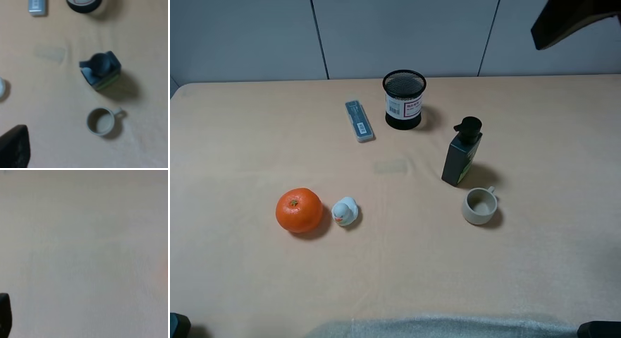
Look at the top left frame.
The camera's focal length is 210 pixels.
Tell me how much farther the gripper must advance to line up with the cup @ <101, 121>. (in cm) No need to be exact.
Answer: 27
